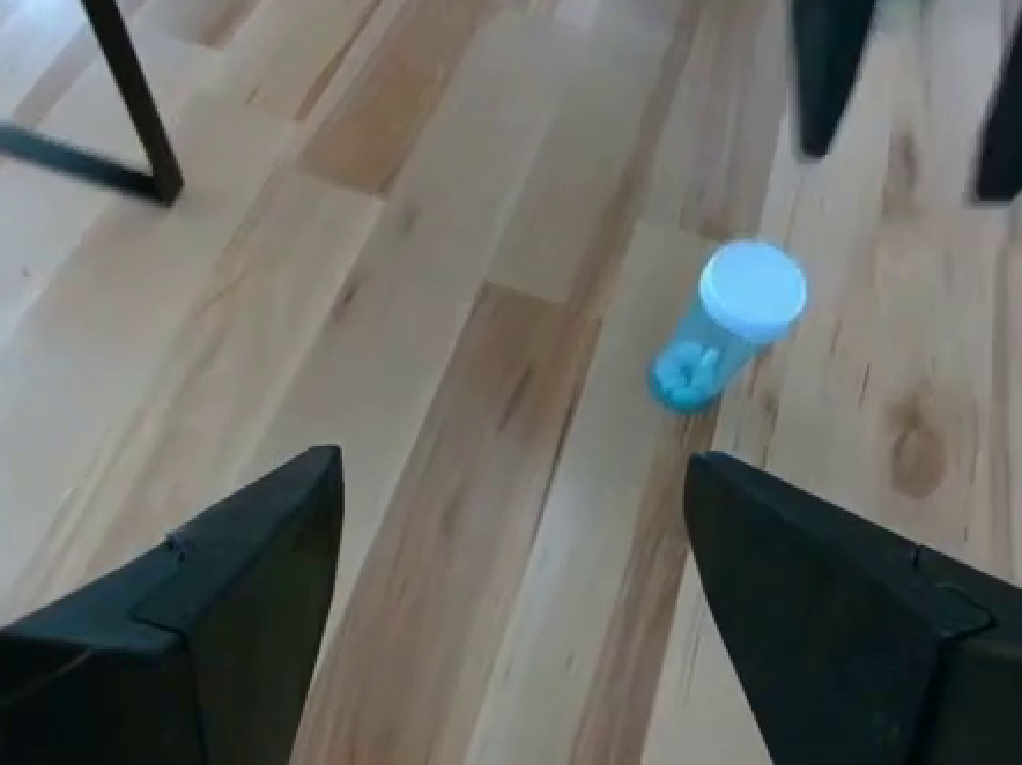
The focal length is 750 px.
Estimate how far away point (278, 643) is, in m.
0.077
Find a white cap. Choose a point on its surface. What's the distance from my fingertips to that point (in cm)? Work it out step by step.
Where the fingertips would meet: pixel (530, 486), depth ~ 11.0 cm
White cap: pixel (750, 287), depth ~ 19.0 cm
Ahead = object depth - fingertip depth = 19.0 - 11.0 = 8.0 cm
Right of the fingertips ~ 6.4 cm
Down from the fingertips ~ -3.6 cm
Distance = sqrt(ahead**2 + right**2 + down**2) = sqrt(8.0**2 + 6.4**2 + (-3.6)**2) = 10.9 cm
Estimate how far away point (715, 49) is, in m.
0.317
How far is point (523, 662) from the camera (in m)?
0.201
